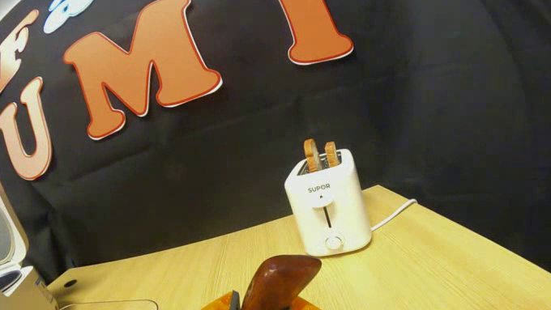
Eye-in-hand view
1. How wide should I open the fingers to get around the white toaster at (330,202)?
Something like 0.129m.
2. Order the brown wooden spoon at (284,275) and the white toaster at (330,202) by distance to the camera: which is closest?
It's the brown wooden spoon.
3. Guess how far the wooden table at (446,303) is from the lens.
0.237m or so.
